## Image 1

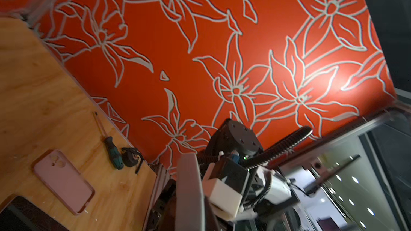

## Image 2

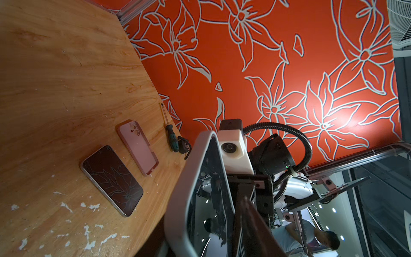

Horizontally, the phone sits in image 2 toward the left.
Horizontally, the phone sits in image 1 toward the left.
